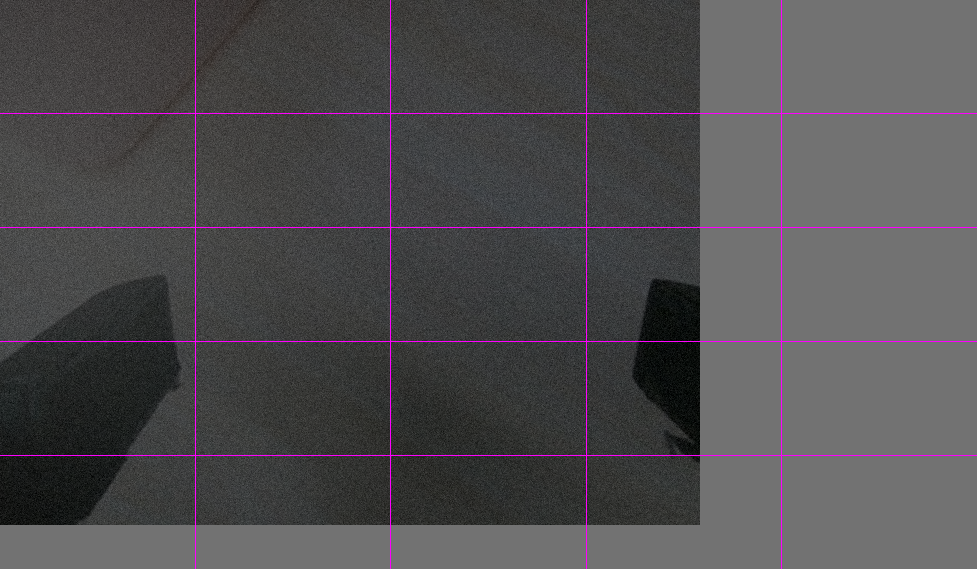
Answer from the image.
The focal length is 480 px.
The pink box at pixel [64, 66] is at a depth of 15.1 cm.
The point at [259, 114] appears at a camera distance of 17.7 cm.
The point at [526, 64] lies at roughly 17.8 cm from the camera.
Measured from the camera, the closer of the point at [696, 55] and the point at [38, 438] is the point at [38, 438].
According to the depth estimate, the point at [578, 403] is 14.3 cm from the camera.
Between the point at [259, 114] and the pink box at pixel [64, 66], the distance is 6.2 cm.
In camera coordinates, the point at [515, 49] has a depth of 18.0 cm.
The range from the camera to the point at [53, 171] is 17.5 cm.
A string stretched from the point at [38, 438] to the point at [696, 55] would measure 22.9 cm.
